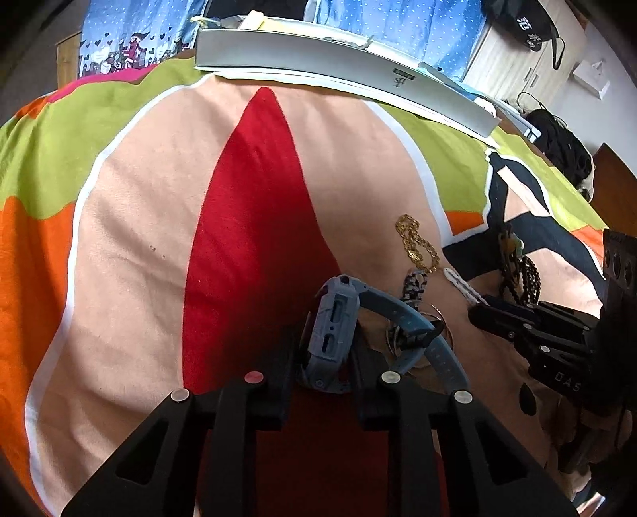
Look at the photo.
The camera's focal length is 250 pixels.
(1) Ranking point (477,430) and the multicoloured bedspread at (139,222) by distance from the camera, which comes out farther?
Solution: The multicoloured bedspread at (139,222).
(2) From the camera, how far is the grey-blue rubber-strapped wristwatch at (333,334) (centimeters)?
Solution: ~9.6 cm.
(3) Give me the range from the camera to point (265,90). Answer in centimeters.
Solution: ~14.6 cm.
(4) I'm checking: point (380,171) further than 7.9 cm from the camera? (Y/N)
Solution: Y.
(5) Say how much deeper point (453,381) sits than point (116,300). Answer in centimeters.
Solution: ~2.5 cm.
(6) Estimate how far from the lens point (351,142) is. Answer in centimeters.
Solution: ~16.6 cm.
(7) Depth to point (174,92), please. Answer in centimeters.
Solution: ~11.9 cm.
